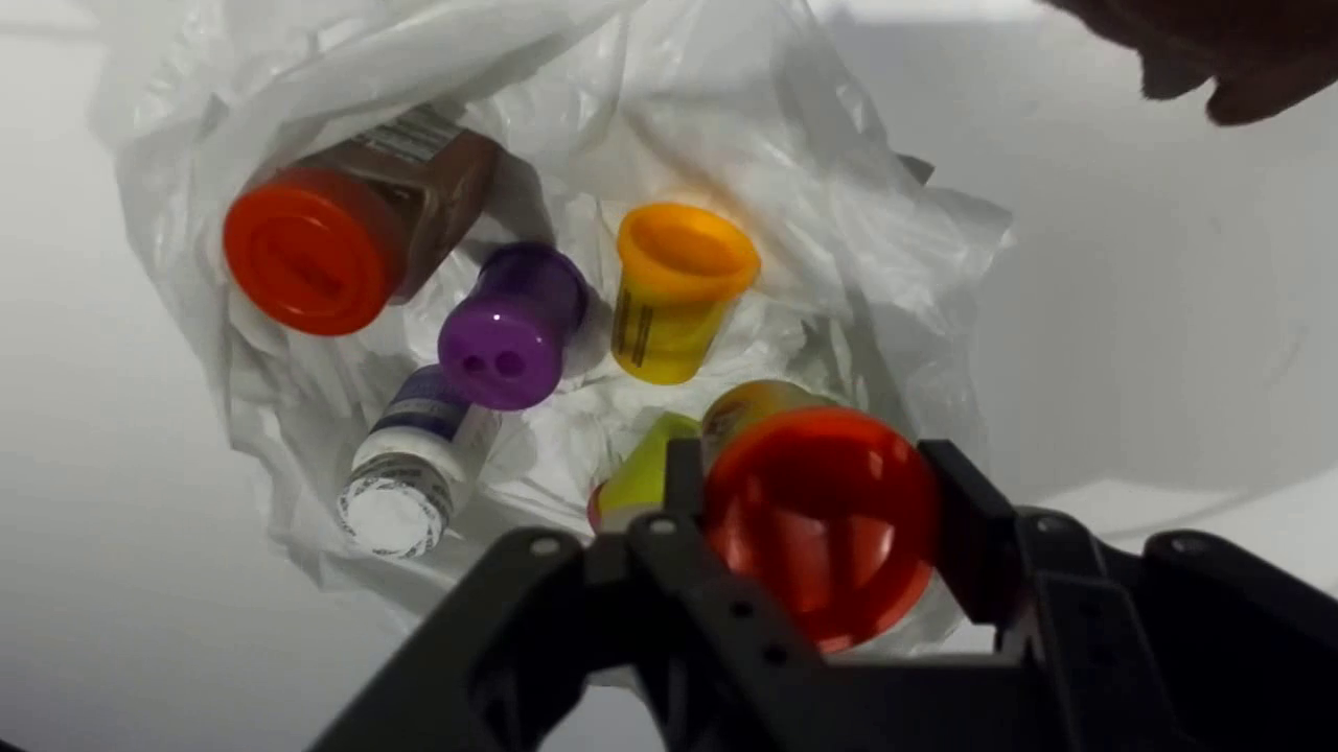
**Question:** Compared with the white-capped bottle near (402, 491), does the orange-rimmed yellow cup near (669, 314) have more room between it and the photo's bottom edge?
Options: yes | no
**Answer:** yes

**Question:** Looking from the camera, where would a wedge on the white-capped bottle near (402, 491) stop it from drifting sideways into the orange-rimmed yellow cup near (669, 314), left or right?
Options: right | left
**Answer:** right

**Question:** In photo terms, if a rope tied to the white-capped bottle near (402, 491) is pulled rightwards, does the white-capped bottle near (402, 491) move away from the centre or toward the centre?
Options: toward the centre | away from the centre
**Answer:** toward the centre

